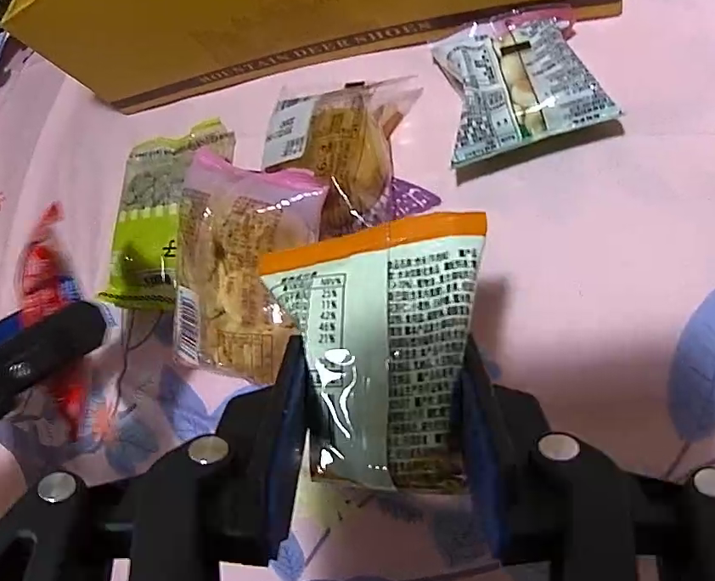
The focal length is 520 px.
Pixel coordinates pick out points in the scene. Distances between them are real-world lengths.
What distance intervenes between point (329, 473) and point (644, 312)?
0.125 metres

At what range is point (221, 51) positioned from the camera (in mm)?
254

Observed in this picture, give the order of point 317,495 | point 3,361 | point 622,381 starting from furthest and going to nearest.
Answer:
1. point 317,495
2. point 622,381
3. point 3,361

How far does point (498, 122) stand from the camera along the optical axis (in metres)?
0.191

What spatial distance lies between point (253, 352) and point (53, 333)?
7.9 centimetres

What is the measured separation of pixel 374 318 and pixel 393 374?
1.2 centimetres

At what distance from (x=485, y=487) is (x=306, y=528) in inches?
5.71

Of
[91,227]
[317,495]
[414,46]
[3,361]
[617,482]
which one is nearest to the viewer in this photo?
[617,482]

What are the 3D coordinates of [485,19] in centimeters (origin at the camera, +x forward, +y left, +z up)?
(21.0, -5.8, 12.2)

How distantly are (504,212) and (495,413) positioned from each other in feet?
0.411

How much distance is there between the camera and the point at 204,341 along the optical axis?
0.216m

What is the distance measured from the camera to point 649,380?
16.1cm

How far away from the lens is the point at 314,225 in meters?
0.194

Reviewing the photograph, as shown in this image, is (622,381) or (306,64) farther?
(306,64)

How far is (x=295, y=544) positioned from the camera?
0.205 metres

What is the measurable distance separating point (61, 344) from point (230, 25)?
0.170 metres

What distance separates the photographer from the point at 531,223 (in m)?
0.194

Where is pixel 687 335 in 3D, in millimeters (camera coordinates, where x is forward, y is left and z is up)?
(158, -115, -20)

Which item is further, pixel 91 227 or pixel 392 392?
pixel 91 227

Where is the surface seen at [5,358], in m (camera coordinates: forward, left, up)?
(0.144, 0.116, -0.027)

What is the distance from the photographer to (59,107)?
15.35 inches

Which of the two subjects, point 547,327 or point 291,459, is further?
point 547,327

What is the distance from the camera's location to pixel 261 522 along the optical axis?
7.1cm
